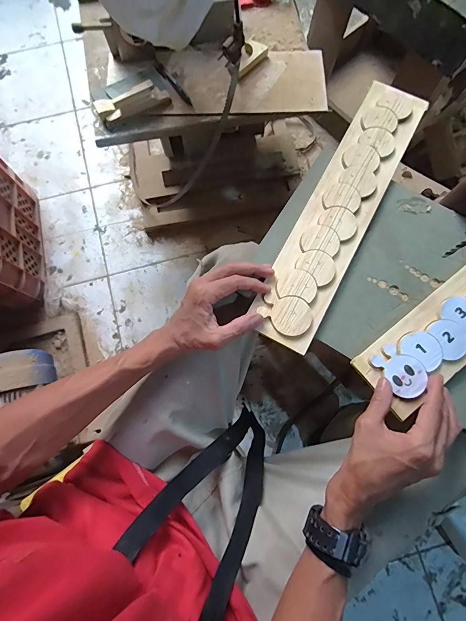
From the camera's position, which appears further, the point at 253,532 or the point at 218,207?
the point at 218,207

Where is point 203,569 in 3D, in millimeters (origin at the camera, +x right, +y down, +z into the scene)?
(-33, 284, 367)

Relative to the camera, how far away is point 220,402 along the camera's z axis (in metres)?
0.456

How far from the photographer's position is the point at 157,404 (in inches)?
16.11

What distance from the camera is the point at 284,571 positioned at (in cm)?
36.0

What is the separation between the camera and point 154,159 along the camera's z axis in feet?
3.319

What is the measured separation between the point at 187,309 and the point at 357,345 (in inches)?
7.94

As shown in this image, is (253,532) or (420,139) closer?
(253,532)

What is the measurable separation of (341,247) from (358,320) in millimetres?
91

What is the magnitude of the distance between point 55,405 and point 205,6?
23.87 inches

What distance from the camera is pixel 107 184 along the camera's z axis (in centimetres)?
104.9

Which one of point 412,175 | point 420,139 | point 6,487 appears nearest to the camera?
point 6,487

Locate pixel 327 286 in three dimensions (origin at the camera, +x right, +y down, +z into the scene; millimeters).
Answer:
(112, -29, 398)

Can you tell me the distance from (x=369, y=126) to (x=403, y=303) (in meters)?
0.246

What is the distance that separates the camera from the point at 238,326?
0.373 meters

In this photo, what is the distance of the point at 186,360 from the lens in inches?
16.21

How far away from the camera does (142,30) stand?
1.775 ft

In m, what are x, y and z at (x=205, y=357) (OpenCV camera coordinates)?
(-0.034, 0.058, 0.414)

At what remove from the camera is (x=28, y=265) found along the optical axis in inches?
35.95

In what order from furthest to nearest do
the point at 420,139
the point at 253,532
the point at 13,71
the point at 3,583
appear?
the point at 13,71 → the point at 420,139 → the point at 253,532 → the point at 3,583

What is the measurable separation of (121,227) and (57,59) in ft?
2.261

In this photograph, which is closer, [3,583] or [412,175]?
[3,583]

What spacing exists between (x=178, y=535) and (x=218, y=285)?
0.290 m
